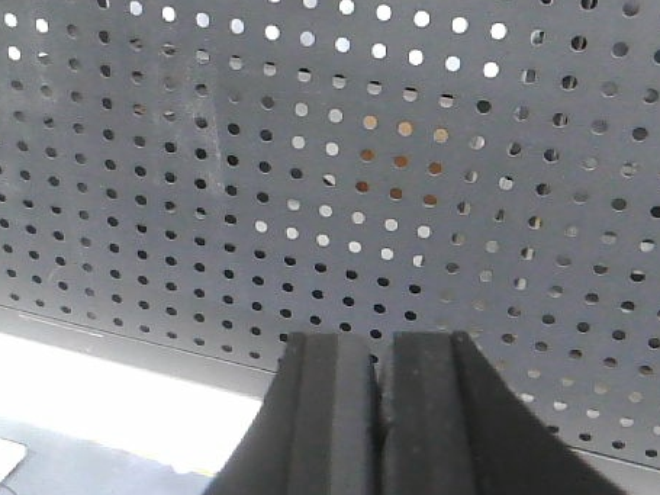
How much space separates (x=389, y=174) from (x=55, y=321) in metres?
0.227

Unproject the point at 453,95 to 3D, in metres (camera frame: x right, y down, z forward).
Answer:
(0.053, -0.065, 0.301)

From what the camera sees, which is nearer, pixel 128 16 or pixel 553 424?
pixel 128 16

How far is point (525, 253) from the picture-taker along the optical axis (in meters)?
0.329

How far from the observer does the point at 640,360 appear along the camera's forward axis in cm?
33.8

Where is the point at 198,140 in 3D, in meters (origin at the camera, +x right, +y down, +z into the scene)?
(-0.064, -0.052, 0.352)

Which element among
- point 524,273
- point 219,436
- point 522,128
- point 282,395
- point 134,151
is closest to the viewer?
point 282,395

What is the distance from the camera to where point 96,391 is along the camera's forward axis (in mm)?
428

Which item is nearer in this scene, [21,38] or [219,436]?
[21,38]

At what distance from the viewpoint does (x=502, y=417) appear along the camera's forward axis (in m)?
0.087

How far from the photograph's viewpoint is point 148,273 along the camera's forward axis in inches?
15.70

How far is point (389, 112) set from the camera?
31.3cm

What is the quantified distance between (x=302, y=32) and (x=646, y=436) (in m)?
0.257

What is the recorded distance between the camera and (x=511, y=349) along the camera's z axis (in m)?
0.354

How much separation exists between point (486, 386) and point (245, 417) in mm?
337

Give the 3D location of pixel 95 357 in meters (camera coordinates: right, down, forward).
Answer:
(-0.137, 0.064, 0.439)

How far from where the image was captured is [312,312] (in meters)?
0.379

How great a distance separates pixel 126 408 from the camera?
0.421 meters

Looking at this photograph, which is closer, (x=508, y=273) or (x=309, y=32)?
(x=309, y=32)

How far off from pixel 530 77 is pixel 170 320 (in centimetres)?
23.6

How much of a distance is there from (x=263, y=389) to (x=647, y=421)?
202 millimetres

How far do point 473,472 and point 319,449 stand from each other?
1.8cm

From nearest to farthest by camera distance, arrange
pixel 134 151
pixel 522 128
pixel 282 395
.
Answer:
pixel 282 395 → pixel 522 128 → pixel 134 151
